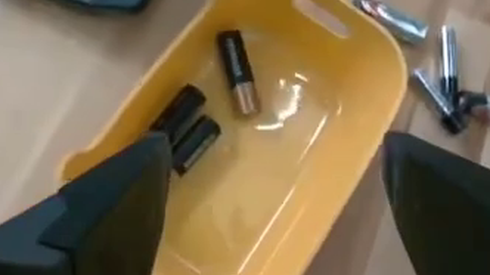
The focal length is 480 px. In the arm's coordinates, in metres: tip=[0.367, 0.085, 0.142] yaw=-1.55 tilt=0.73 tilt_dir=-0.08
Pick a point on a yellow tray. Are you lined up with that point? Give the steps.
Yellow tray: pixel (257, 201)
Spot straight below the gripper: (234, 215)
Error right in the image: about 0.012 m
Error up in the image: about 0.007 m
Image right, in the arm's axes = (cos(yaw), sin(yaw)) = (cos(-1.55), sin(-1.55)) = (0.021, -1.000)
Image up, in the arm's axes = (-sin(yaw), cos(yaw)) = (1.000, 0.021)
Move = error right * image right + error up * image up = 0.012 * (0.021, -1.000) + 0.007 * (1.000, 0.021) = (0.007, -0.012) m
Goal = tip + move = (0.367, 0.085) + (0.007, -0.012) = (0.374, 0.073) m
Distance to move = sqrt(0.007^2 + (-0.012)^2) = 0.014 m
Lined up (within 0.02 m)? 0.014 < 0.02, so yes
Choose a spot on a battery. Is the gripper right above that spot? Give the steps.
Battery: pixel (408, 30)
Spot straight below the gripper: (234, 215)
Error right in the image: about 0.104 m
Error up in the image: about 0.107 m
Image right, in the arm's axes = (cos(yaw), sin(yaw)) = (cos(-1.55), sin(-1.55)) = (0.021, -1.000)
Image up, in the arm's axes = (-sin(yaw), cos(yaw)) = (1.000, 0.021)
Move = error right * image right + error up * image up = 0.104 * (0.021, -1.000) + 0.107 * (1.000, 0.021) = (0.109, -0.102) m
Goal = tip + move = (0.367, 0.085) + (0.109, -0.102) = (0.476, -0.017) m
Distance to move = sqrt(0.109^2 + (-0.102)^2) = 0.149 m
Lined up (within 0.02 m)? 0.149 >= 0.02, so no
